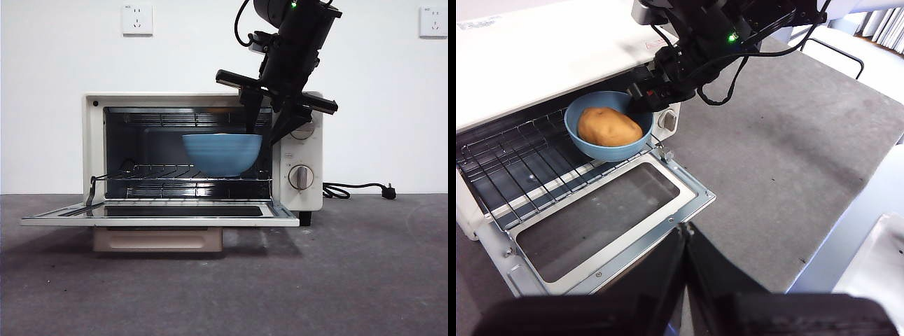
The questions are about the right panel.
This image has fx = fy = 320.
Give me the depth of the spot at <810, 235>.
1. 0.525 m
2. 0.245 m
1
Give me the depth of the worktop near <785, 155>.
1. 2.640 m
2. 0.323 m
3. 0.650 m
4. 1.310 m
3
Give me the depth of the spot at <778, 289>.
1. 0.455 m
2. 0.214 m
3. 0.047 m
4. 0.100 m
1
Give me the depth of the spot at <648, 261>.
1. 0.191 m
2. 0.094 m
2
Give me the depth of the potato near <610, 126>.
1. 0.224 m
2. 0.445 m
2
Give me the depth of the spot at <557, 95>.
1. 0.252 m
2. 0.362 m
2
